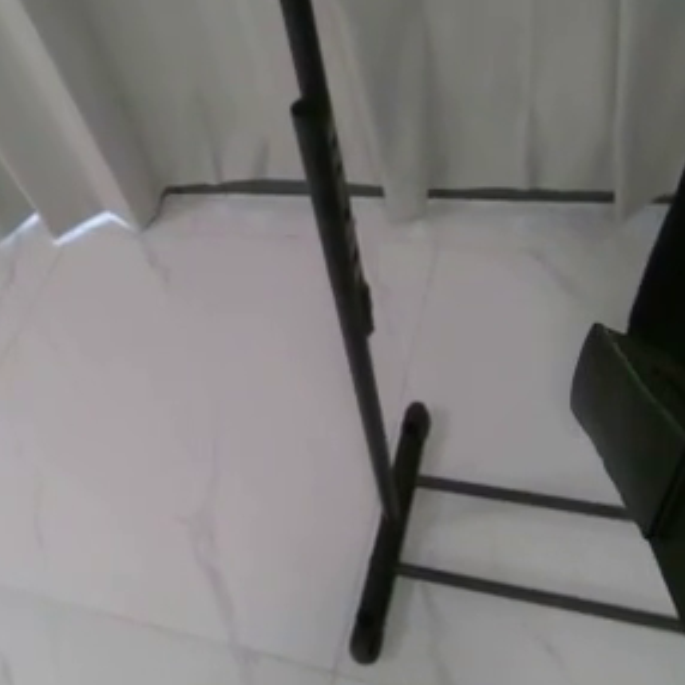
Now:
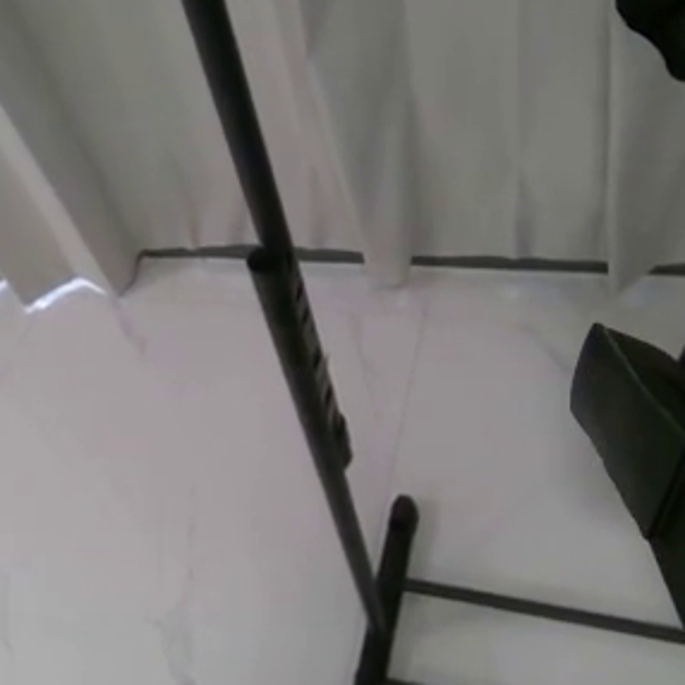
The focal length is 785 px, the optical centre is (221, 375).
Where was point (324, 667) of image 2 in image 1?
[342, 555]
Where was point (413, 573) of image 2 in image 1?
[425, 471]
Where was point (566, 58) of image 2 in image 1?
out of view
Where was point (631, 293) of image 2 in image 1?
[634, 221]
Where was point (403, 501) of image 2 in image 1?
[417, 408]
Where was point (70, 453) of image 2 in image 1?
[100, 373]
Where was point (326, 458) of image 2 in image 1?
[355, 318]
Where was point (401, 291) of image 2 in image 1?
[416, 222]
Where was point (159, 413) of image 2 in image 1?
[184, 335]
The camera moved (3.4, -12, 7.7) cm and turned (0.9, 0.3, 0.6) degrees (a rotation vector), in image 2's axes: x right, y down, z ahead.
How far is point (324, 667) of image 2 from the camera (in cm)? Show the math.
Match in image 1: (342, 555)
Lens distortion: small
Corrected for the turn = (342, 555) rotated by (-0.9, -0.3, -0.6) degrees = (340, 567)
Shift in y = 567 - 667 = -100 px
Pixels from centre = 567 - 375 = 192 px
Depth = (focal length × move down - pixels from centre × move ahead) / shift = (785 × (-12) - 192 × 7.7) / (-100) = (-9420 - 1478.4) / (-100) = -10898.4 / (-100) = 109.0 cm
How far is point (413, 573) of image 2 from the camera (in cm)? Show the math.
Match in image 1: (425, 471)
Lens distortion: small
Corrected for the turn = (425, 471) rotated by (-0.9, -0.3, -0.6) degrees = (422, 481)
Shift in y = 481 - 573 = -92 px
Pixels from centre = 481 - 375 = 106 px
Depth = (focal length × move down - pixels from centre × move ahead) / shift = (785 × (-12) - 106 × 7.7) / (-92) = (-9420 - 816.2) / (-92) = -10236.2 / (-92) = 111.3 cm
